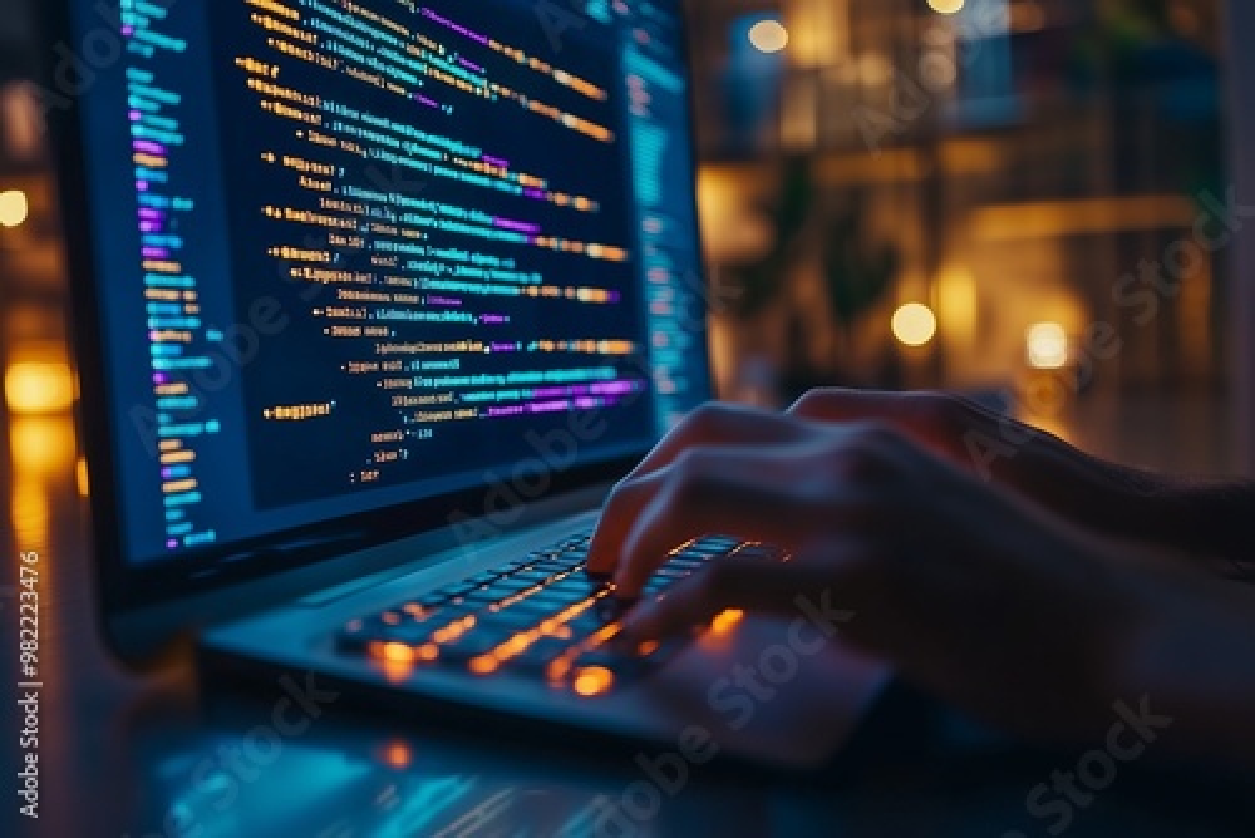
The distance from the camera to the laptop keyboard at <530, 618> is 29.1 inches.
